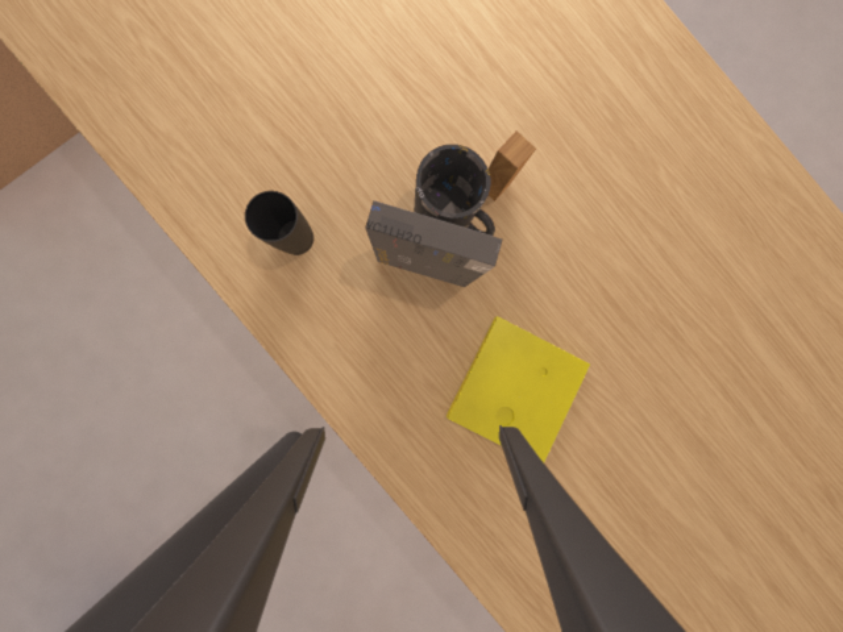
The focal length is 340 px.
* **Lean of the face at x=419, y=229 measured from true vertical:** 90°
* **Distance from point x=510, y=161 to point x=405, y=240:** 15.4 cm
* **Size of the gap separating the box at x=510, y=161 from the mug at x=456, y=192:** 1.6 cm
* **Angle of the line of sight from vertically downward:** 4°
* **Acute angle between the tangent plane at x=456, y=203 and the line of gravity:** 90°
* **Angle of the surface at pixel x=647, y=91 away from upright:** 90°
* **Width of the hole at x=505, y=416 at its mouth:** 2.3 cm
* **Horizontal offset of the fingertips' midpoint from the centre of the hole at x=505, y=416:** 14.2 cm
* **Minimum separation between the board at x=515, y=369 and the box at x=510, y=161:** 14.7 cm
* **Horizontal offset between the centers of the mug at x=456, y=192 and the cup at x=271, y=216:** 18.7 cm
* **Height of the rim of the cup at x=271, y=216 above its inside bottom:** 7.9 cm
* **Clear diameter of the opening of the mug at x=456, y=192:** 6.8 cm
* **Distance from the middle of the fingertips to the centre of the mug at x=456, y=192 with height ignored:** 19.0 cm
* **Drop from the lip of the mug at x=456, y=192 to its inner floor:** 7.9 cm
